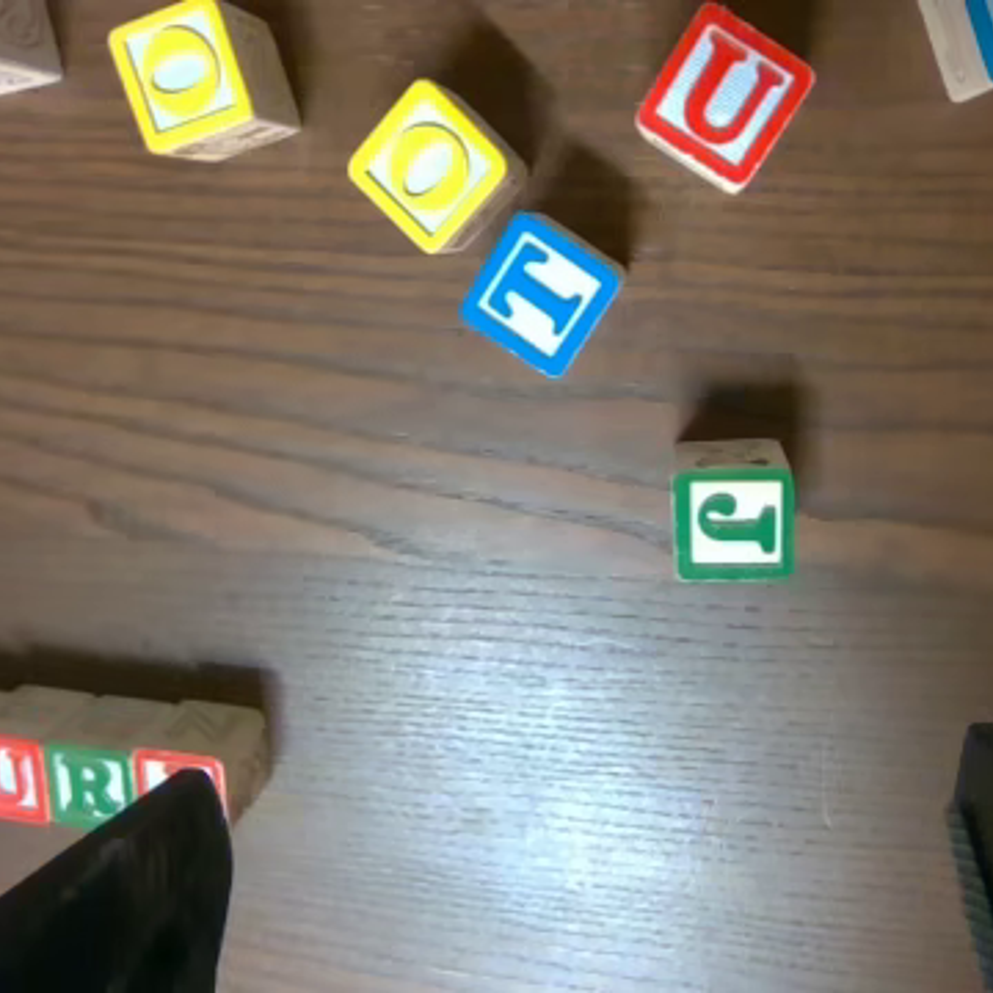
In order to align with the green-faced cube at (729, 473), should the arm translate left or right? Right
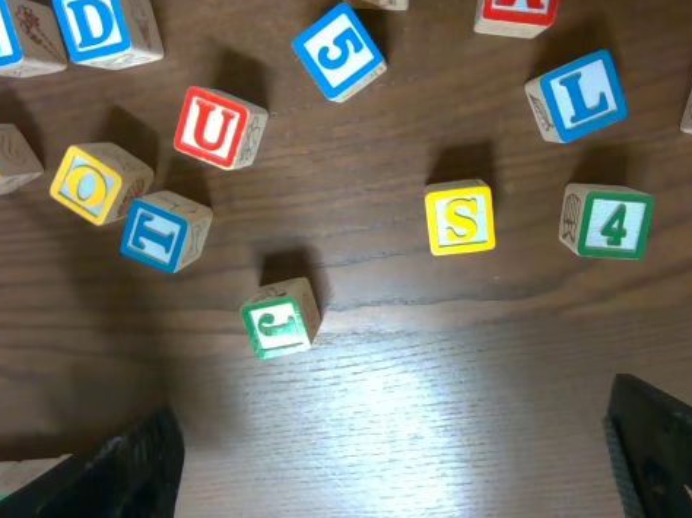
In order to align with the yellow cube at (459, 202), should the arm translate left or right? Right
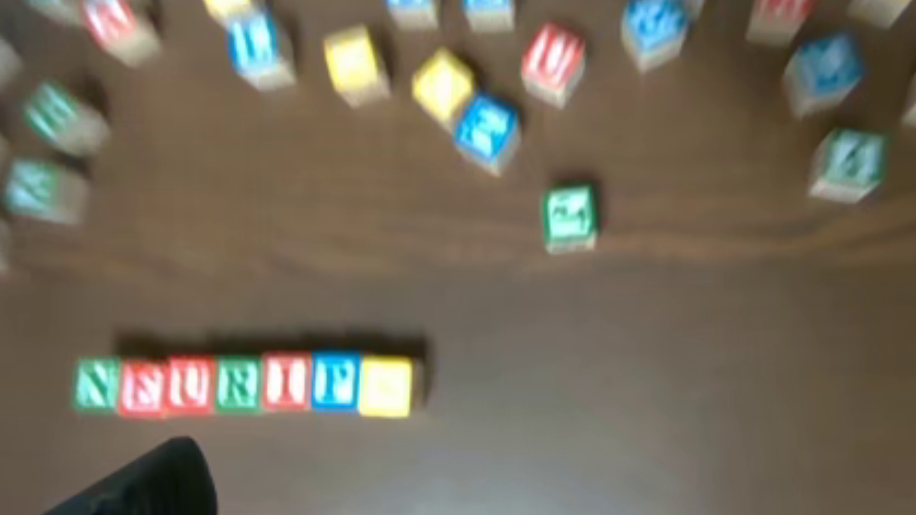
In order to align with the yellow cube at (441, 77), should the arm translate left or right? Left
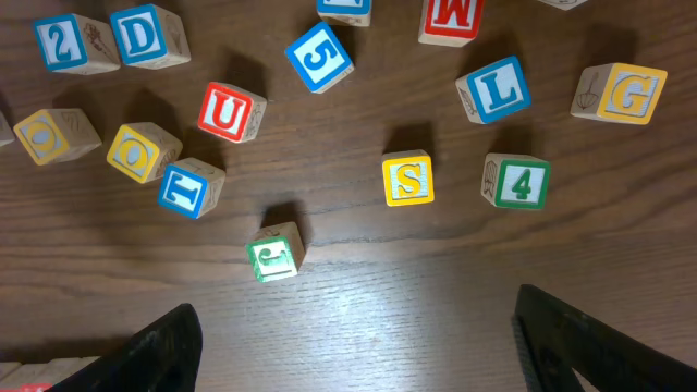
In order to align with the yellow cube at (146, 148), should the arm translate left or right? Left
